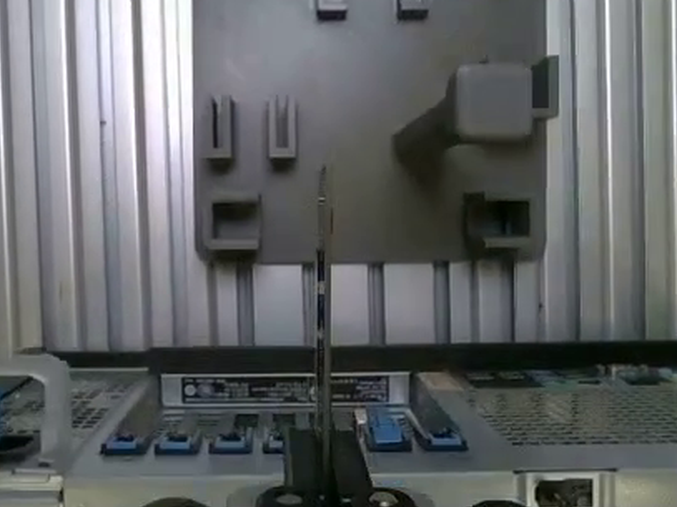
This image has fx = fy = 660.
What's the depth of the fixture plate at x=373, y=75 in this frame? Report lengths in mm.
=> 384 millimetres
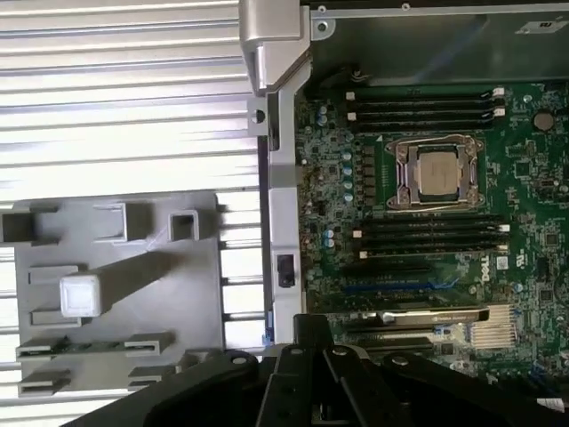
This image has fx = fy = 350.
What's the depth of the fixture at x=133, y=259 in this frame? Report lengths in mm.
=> 315 millimetres
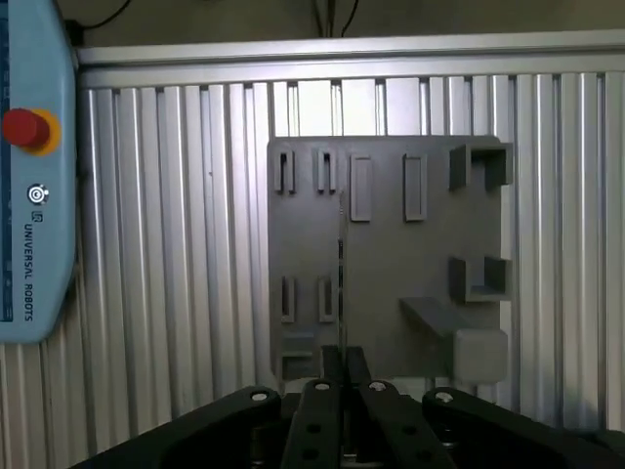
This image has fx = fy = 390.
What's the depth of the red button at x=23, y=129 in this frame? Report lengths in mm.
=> 293 millimetres
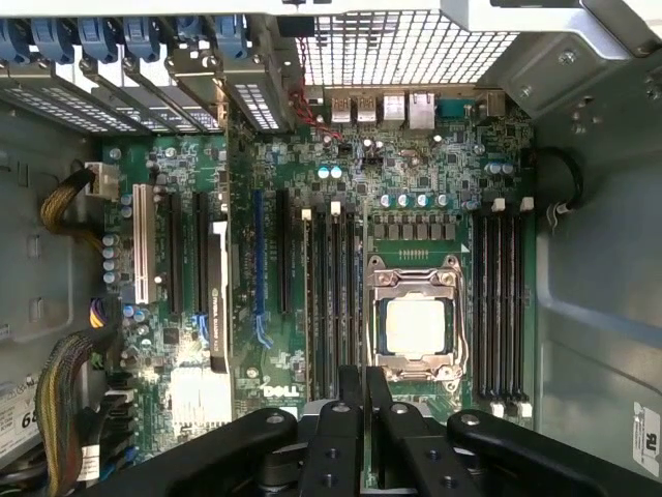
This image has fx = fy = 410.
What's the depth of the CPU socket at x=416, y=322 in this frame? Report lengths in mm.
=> 297 millimetres
